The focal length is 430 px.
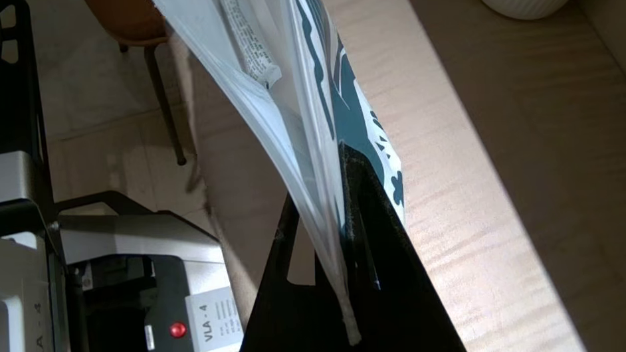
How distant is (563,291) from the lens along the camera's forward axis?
0.306 metres

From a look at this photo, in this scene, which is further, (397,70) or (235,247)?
(397,70)

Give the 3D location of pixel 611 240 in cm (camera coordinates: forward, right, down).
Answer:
(32.1, 22.0, 4.8)

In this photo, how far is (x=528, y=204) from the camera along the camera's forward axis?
1.070 feet

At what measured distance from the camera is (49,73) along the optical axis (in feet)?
4.188

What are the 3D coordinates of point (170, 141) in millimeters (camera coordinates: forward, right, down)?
(1195, -405, -100)

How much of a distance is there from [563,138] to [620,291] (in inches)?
4.73

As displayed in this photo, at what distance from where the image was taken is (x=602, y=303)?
0.999 feet

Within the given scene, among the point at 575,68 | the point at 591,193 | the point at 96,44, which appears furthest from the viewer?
the point at 96,44

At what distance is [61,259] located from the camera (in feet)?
1.445

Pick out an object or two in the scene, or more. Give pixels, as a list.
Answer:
- bag (332, 96)

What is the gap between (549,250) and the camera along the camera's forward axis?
0.315 meters

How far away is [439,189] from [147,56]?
2.784ft

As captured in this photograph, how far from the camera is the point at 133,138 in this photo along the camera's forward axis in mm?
1196

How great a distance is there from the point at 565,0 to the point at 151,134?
107.1 centimetres

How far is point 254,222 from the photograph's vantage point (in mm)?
309

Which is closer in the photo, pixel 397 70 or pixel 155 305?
pixel 397 70

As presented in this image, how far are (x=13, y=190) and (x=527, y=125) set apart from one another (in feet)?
1.571
